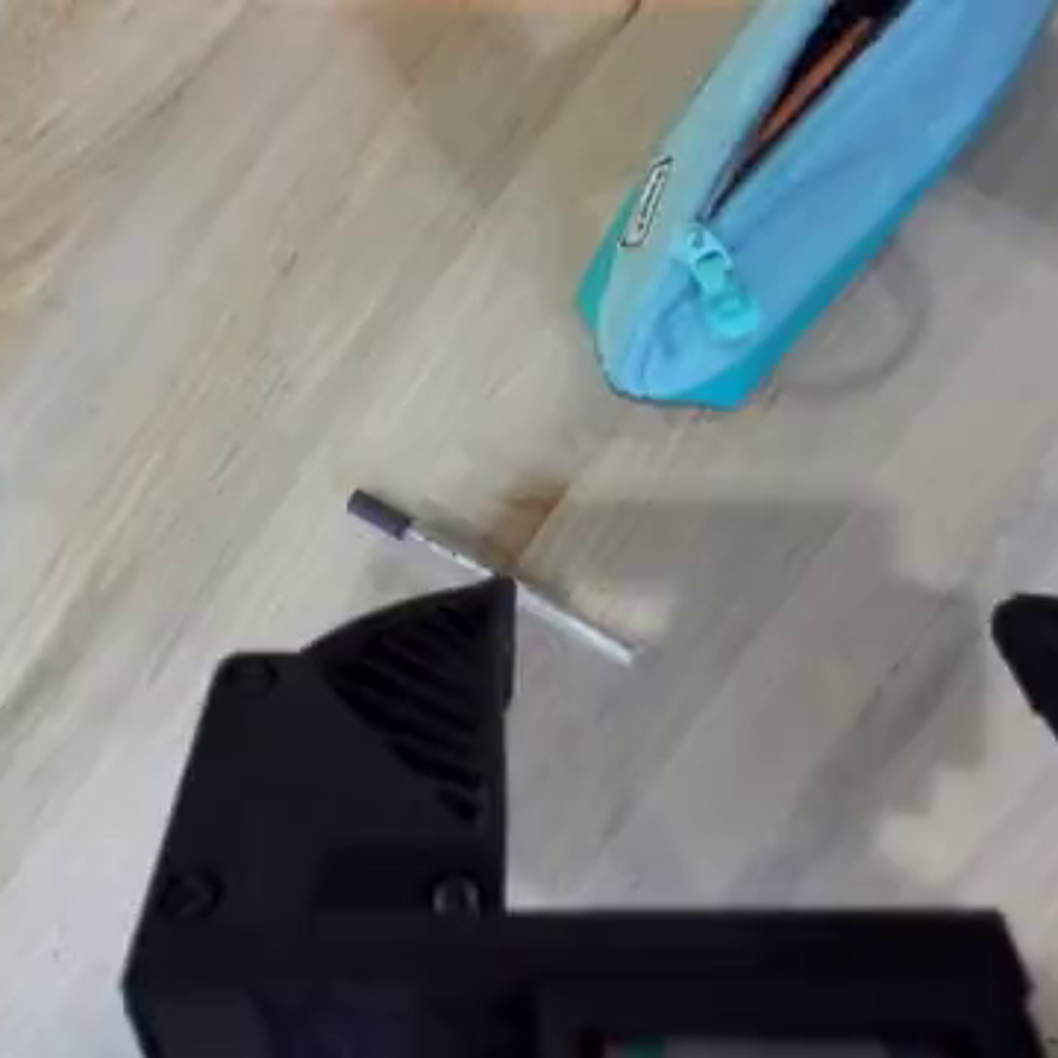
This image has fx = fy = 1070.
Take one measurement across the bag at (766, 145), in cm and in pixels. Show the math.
Physical span ≈ 8.6 cm
Opposite edges: (696, 93), (887, 235)
Span in pixels = √((887 − 696)² + (235 − 93)²) = 238 px
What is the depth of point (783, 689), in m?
0.403
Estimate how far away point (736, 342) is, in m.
0.376
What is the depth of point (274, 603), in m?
0.425
